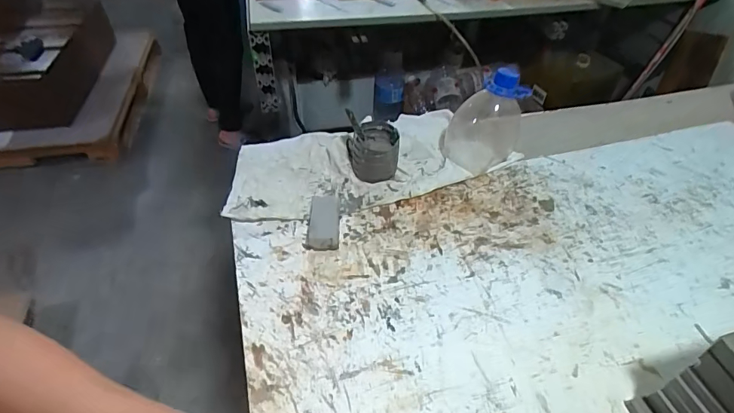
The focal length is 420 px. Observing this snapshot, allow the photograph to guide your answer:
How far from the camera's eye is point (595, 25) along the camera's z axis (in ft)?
4.528

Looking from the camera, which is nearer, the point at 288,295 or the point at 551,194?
the point at 288,295

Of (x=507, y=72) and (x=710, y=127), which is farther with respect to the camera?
(x=710, y=127)

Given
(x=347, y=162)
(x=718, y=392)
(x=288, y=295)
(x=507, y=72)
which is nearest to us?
(x=718, y=392)

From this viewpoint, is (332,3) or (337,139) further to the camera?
(332,3)

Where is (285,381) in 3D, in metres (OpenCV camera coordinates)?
(-0.076, 0.163, 0.396)

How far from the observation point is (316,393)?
39.0cm

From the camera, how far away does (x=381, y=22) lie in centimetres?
113.6

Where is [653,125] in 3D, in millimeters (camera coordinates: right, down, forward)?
(504, -143, 748)

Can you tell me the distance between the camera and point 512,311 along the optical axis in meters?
0.456

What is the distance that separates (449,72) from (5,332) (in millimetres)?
1455

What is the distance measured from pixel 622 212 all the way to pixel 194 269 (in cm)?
176.8

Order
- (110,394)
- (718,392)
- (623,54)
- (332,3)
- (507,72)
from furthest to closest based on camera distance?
(623,54)
(332,3)
(507,72)
(718,392)
(110,394)

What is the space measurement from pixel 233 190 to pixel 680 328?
0.545 metres

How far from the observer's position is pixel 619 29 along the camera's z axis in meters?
1.376

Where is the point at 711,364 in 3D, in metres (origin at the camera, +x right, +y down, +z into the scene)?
(0.268, 0.123, 0.330)

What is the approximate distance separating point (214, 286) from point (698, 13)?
6.498 ft

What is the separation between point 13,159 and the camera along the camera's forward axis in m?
2.230

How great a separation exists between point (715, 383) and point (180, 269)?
6.400 feet

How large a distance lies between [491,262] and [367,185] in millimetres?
192

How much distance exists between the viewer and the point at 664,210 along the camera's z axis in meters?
0.569

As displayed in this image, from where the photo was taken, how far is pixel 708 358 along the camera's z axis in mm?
331

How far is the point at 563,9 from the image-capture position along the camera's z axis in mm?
1249
